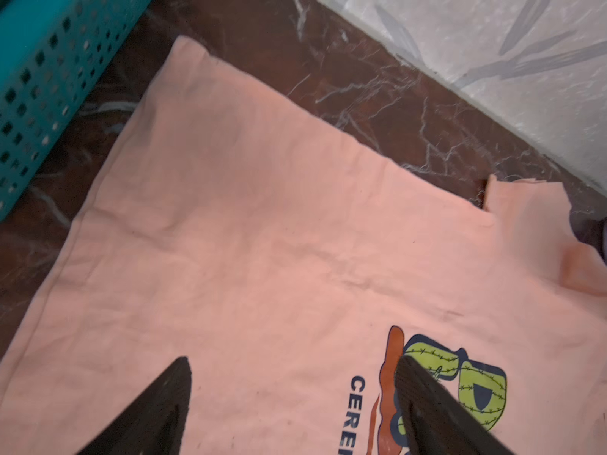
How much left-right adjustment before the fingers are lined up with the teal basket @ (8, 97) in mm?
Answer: 124 to the left
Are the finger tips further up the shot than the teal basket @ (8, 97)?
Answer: no
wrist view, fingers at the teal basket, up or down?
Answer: up
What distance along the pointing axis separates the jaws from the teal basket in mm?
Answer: 64
